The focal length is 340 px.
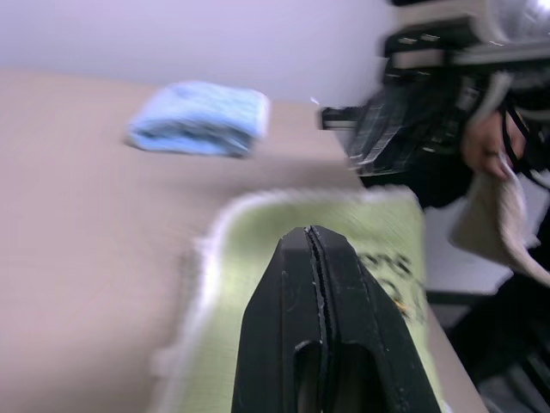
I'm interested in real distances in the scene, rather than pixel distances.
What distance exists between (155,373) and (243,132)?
289 mm

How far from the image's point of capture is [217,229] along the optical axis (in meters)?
0.198

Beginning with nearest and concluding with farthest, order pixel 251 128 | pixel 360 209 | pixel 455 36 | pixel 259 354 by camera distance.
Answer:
1. pixel 259 354
2. pixel 455 36
3. pixel 360 209
4. pixel 251 128

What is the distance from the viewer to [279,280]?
0.070m

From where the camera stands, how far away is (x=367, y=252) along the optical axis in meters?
0.199

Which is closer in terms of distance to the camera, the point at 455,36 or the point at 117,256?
the point at 455,36

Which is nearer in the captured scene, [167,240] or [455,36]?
[455,36]

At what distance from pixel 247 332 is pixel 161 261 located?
0.656 feet

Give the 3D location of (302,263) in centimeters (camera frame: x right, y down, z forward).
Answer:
(0.6, 1.2, 7.4)

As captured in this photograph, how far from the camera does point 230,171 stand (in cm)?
38.8

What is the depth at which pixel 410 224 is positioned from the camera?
0.205 metres

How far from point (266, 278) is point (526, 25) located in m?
0.245

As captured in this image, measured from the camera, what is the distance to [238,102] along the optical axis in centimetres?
42.6

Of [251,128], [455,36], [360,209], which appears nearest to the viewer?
[455,36]

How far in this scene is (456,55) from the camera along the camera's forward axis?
147mm

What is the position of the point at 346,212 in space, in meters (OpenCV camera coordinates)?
(0.044, 0.003, 0.206)

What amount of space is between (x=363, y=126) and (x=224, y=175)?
0.248m

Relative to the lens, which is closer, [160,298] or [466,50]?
[466,50]

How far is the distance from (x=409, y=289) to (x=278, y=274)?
14.3 cm

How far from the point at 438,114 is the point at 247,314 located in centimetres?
14.0

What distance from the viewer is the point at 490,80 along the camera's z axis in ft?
0.518

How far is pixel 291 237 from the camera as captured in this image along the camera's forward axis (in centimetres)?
8.5

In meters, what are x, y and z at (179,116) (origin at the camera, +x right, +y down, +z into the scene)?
(-0.110, -0.106, 0.390)
